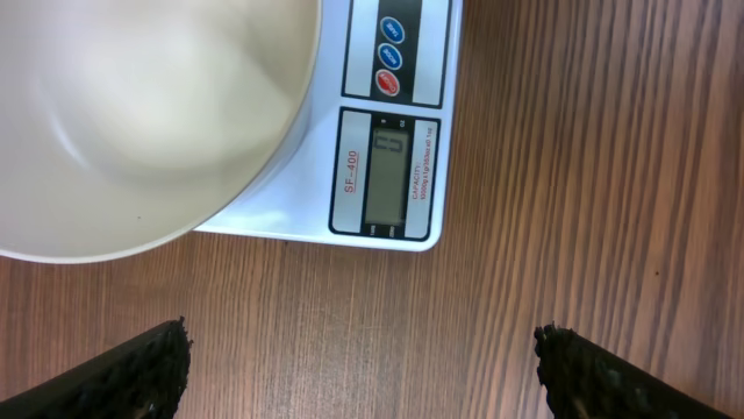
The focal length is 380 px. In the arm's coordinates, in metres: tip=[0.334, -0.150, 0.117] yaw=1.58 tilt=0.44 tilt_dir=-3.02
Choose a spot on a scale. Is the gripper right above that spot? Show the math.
Scale: at (355, 193)
Going straight down, the gripper lands at: (382, 265)
Error right in the image ≈ -0.016 m
Error up in the image ≈ 0.041 m
Image right, in the arm's axes = (cos(yaw), sin(yaw)) = (cos(1.58), sin(1.58)) = (-0.009, 1.000)
Image up, in the arm's axes = (-sin(yaw), cos(yaw)) = (-1.000, -0.009)
Move = error right · image right + error up · image up = -0.016 · (-0.009, 1.000) + 0.041 · (-1.000, -0.009) = (-0.041, -0.016) m
Target = tip + move = (0.334, -0.150) + (-0.041, -0.016) = (0.293, -0.166) m
Distance to move = √((-0.041)² + (-0.016)²) = 0.044 m
Lined up (within 0.02 m)? 0.044 ≥ 0.02, so no
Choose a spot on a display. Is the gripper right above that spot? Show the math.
Display: at (386, 193)
Going straight down, the gripper lands at: (382, 265)
Error right in the image ≈ 0.001 m
Error up in the image ≈ 0.041 m
Image right, in the arm's axes = (cos(yaw), sin(yaw)) = (cos(1.58), sin(1.58)) = (-0.009, 1.000)
Image up, in the arm's axes = (-sin(yaw), cos(yaw)) = (-1.000, -0.009)
Move = error right · image right + error up · image up = 0.001 · (-0.009, 1.000) + 0.041 · (-1.000, -0.009) = (-0.041, 0.001) m
Target = tip + move = (0.334, -0.150) + (-0.041, 0.001) = (0.293, -0.149) m
Distance to move = √((-0.041)² + 0.001²) = 0.041 m
Lined up (within 0.02 m)? 0.041 ≥ 0.02, so no
